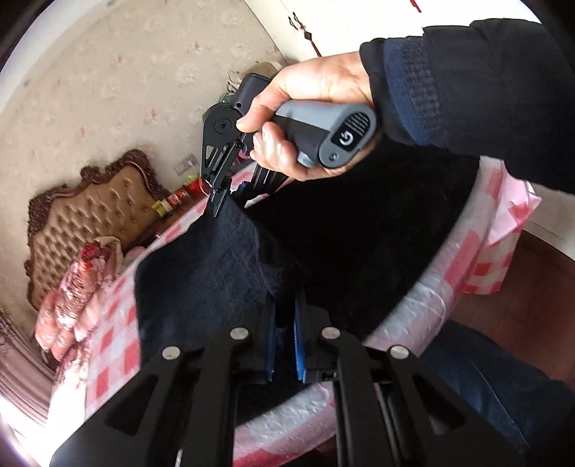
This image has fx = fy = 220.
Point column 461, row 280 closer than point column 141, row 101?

Yep

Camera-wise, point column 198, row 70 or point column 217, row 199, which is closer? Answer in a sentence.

Point column 217, row 199 is in front.

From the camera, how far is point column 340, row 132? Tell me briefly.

Roughly 11.5 cm.

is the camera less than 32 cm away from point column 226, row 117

Yep

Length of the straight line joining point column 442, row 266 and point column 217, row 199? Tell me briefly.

Around 25.4 cm.

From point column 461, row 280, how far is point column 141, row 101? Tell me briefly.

About 183.9 cm apart.

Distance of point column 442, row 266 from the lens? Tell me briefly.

Depth: 13.2 cm.

